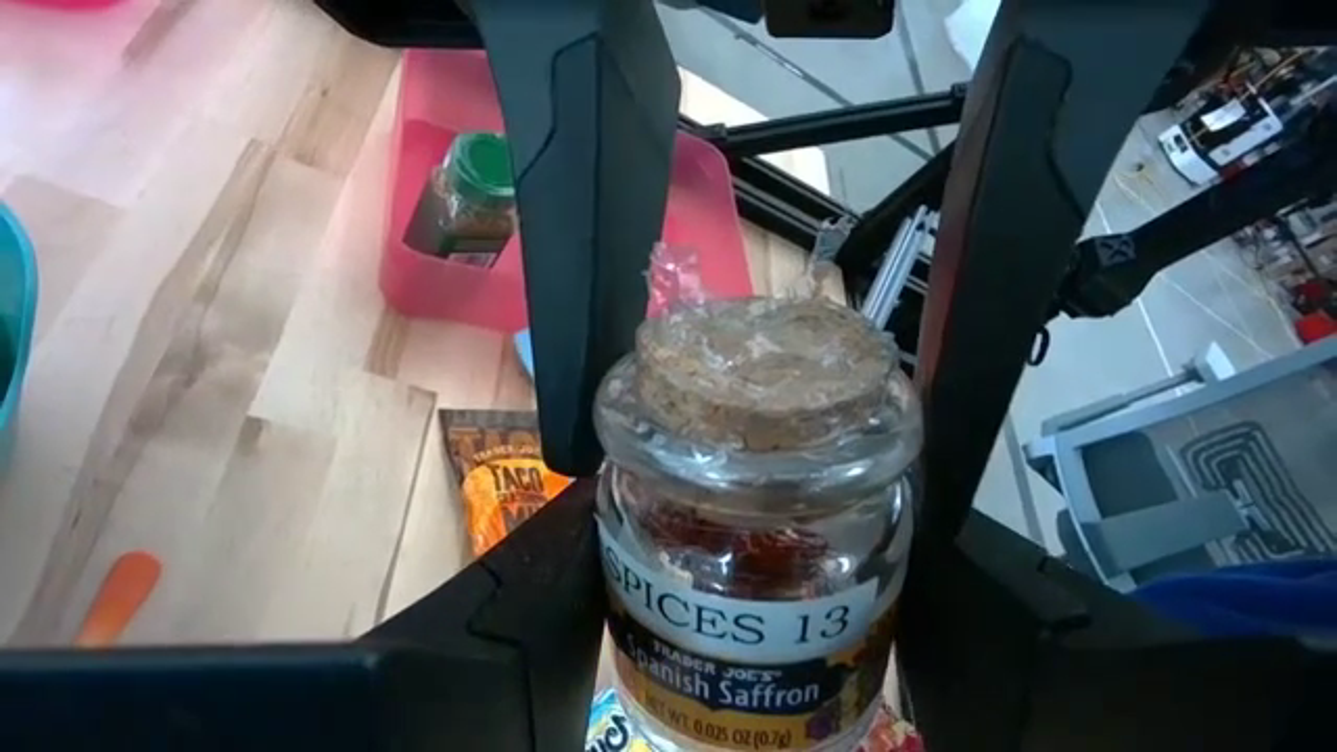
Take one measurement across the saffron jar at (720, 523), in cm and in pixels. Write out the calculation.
True size ≈ 3.7 cm
Edges: (596, 521), (913, 527)
Size in pixels = √((913 - 596)² + (527 - 521)²) = 317 px
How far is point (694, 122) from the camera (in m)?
0.624
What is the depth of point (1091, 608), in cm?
6.3
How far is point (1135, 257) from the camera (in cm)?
66.1
